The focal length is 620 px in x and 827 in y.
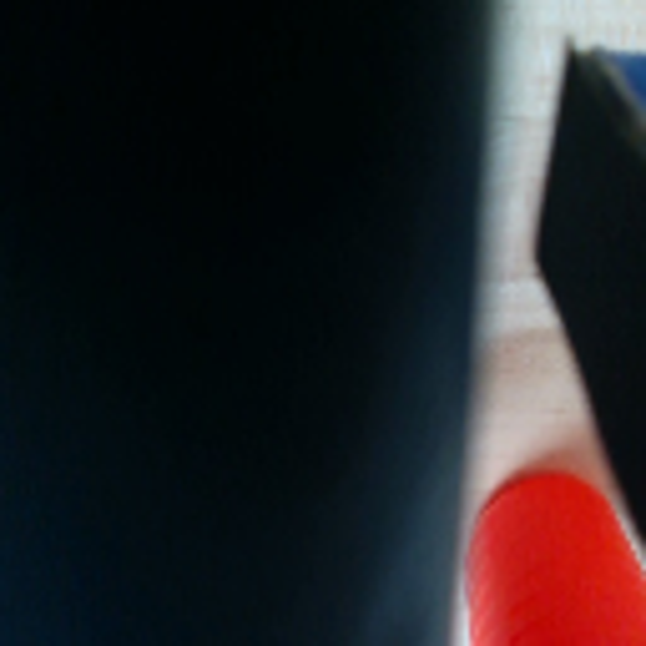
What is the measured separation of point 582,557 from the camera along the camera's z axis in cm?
17.0

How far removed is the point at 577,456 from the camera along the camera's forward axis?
0.191 metres

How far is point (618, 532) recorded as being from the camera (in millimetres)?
180

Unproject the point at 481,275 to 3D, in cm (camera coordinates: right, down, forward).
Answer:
(4.2, -0.9, 16.5)

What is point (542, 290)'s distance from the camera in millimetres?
166

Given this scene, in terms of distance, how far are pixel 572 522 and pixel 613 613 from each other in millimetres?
25

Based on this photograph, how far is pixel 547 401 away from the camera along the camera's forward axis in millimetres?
183

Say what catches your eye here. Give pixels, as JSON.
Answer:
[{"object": "cup", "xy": [542, 567]}, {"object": "appliance", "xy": [608, 239]}]

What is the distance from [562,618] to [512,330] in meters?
0.057

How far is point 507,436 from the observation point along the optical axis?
188 millimetres

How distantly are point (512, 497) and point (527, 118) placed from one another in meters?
0.089

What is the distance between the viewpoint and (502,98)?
0.145 meters

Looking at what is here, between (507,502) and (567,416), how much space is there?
2.7 cm

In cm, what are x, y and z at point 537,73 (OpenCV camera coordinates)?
(4.8, -4.2, 14.2)

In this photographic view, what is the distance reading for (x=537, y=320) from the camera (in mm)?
171
